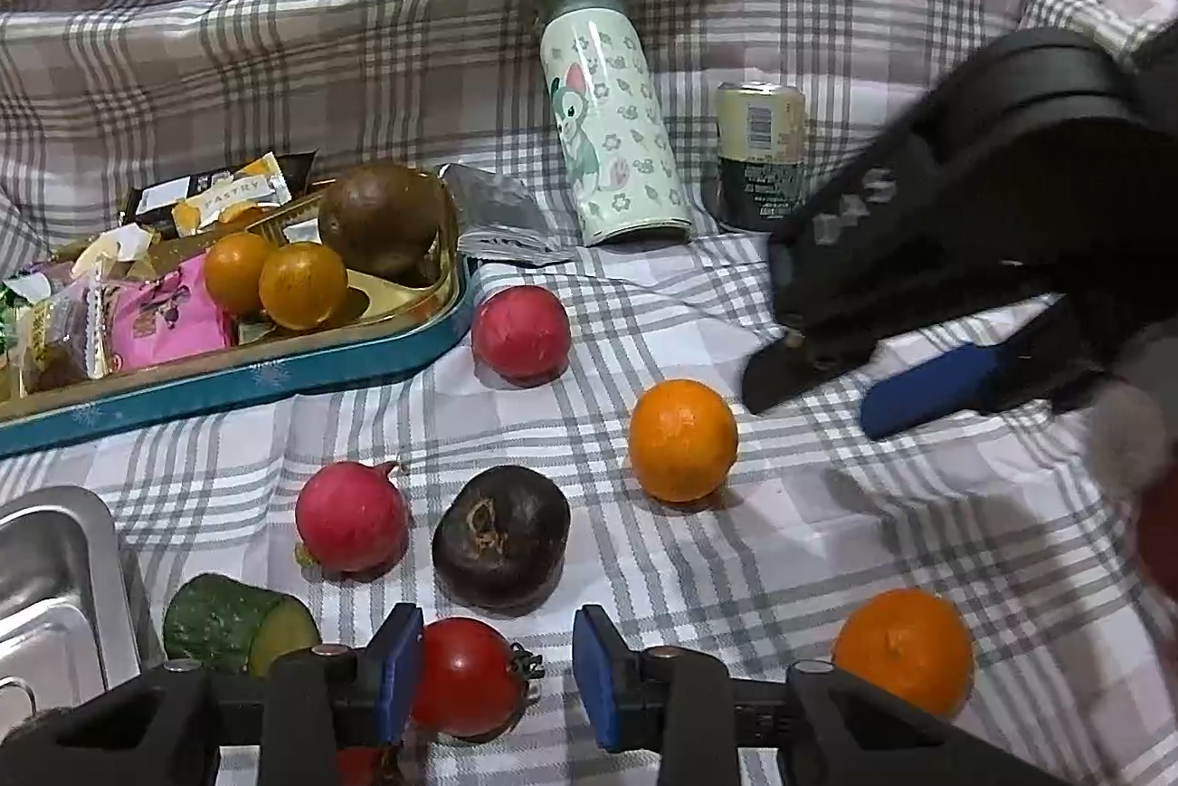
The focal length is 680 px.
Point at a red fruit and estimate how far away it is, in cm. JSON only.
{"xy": [523, 328], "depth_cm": 26.8}
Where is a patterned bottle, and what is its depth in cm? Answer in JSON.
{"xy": [598, 82], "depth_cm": 33.8}
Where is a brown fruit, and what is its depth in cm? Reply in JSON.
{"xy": [377, 209], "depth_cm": 30.3}
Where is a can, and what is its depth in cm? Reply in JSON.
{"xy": [759, 119], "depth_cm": 33.8}
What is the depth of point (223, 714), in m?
0.090
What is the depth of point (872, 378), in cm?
27.1
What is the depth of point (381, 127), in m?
0.423
